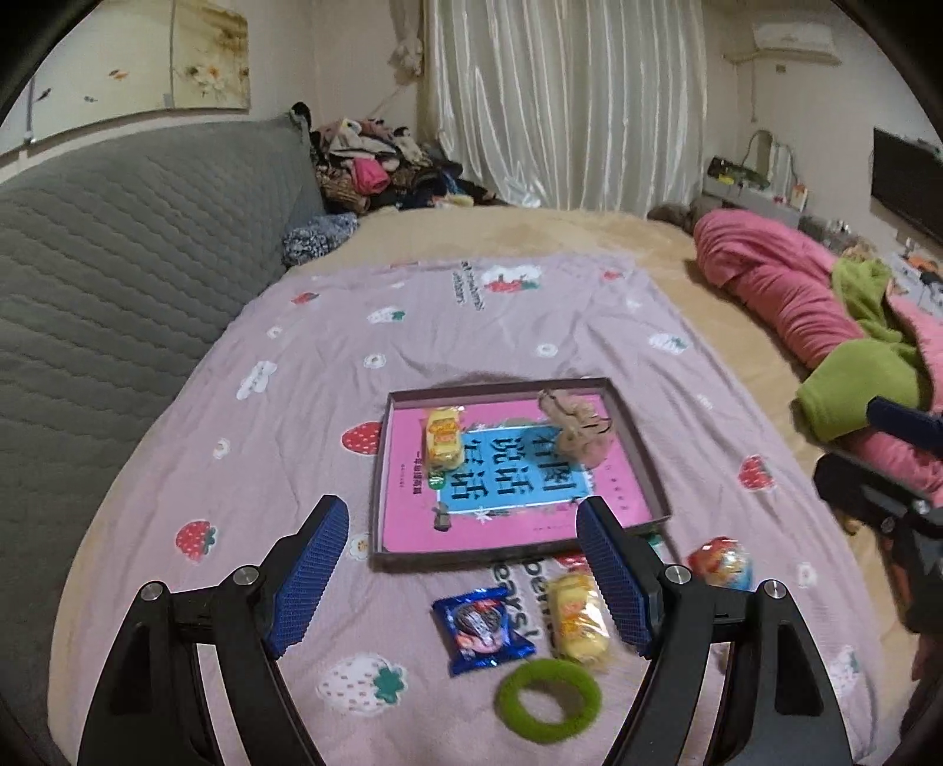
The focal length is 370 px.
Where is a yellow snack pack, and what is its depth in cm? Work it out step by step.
Location: (442, 442)
Edges: (424, 443), (461, 441)
Apparent size = √((461 − 424)² + (443 − 441)²) = 37 px
Actual size ≈ 4.3 cm
Distance from the camera = focal length × actual size / apparent size = 370 × 4.3 / 37 = 43.0 cm
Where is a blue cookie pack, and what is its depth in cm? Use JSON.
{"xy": [481, 631], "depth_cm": 26.0}
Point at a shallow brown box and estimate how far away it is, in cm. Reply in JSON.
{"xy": [640, 454], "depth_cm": 39.6}
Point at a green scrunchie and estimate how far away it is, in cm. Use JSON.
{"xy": [549, 699], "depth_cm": 21.8}
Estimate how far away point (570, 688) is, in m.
0.22
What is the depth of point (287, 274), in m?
1.02
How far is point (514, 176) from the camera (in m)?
2.09
